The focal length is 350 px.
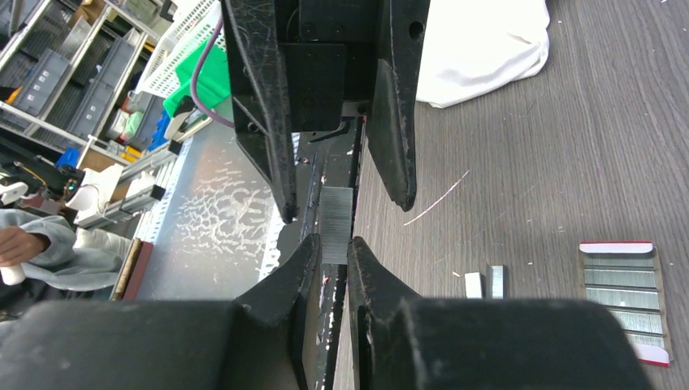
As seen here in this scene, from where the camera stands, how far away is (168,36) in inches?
38.04

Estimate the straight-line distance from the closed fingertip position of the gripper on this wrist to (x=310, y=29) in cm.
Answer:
10.4

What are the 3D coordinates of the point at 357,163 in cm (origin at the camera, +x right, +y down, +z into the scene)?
(2.1, -4.3, 42.6)

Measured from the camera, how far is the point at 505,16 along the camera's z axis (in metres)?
0.346

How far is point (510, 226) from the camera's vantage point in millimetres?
283

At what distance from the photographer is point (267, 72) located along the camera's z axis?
14.1 centimetres

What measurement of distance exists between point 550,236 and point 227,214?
446mm

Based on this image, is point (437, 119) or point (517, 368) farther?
point (437, 119)

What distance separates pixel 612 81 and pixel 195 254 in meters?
0.568

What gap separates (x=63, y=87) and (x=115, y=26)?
1.045 m

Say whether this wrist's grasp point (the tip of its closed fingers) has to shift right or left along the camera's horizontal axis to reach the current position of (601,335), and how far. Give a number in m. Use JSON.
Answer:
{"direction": "right", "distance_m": 0.027}

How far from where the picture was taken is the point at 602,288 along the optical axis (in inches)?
8.94

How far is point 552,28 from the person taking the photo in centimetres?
33.3

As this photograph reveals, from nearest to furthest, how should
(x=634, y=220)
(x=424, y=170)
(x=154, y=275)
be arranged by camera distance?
(x=634, y=220), (x=424, y=170), (x=154, y=275)

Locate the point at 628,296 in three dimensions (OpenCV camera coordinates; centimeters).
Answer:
(18.0, 6.1, 21.8)

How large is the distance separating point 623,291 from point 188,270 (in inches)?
21.57

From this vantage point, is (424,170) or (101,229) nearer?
(424,170)

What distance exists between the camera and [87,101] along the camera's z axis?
335.1cm

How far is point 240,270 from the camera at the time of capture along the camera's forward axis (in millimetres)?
476

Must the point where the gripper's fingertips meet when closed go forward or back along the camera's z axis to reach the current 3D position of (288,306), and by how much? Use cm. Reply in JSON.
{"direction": "back", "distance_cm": 7.6}

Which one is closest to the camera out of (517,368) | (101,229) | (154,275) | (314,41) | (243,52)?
(517,368)

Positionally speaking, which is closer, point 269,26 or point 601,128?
point 269,26

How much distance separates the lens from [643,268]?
219mm

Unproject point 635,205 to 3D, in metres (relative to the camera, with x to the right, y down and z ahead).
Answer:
(0.201, 0.005, 0.237)

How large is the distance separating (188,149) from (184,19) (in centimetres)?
42.2

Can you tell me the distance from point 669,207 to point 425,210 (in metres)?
0.173

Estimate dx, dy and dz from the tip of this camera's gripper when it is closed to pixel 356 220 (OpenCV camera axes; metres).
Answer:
(0.021, 0.005, 0.241)
